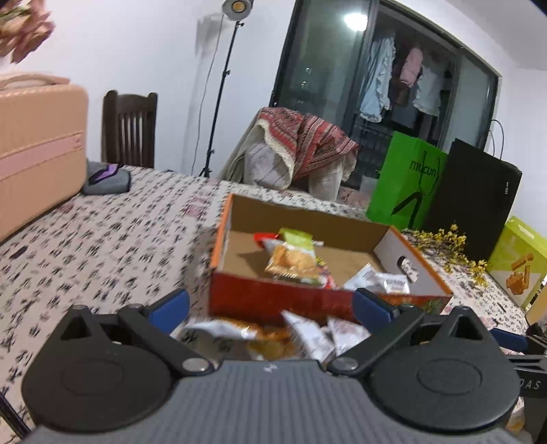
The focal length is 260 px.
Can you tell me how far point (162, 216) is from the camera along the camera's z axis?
45.6 cm

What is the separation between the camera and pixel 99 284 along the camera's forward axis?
0.26 meters

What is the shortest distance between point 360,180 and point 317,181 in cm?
258.2

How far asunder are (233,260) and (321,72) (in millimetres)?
2005

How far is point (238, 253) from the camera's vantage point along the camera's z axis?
40.4cm

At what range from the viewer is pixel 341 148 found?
47.09 inches

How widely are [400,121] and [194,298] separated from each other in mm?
3945

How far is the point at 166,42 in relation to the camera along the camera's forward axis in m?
0.94

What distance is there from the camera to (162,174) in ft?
2.18

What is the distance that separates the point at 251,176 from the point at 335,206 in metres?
0.54

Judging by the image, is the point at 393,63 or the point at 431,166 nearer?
the point at 431,166

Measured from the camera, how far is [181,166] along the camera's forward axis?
179.7 centimetres

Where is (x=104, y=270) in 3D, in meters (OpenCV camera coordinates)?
(-0.221, 0.058, 0.284)

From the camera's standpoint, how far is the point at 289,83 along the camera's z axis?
181.1 centimetres

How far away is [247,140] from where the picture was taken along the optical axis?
4.066ft

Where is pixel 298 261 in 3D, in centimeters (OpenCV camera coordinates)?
(3.2, 4.0, 29.8)

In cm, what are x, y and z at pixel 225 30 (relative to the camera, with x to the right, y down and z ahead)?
(-31.7, -134.5, 134.3)

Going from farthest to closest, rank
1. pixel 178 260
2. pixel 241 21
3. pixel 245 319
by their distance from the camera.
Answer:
pixel 241 21, pixel 178 260, pixel 245 319

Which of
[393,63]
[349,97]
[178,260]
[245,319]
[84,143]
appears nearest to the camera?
[245,319]

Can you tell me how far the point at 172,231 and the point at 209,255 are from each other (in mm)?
92

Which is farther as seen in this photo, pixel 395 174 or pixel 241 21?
pixel 241 21

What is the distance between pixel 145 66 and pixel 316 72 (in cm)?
144.7

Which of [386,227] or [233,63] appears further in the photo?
[233,63]
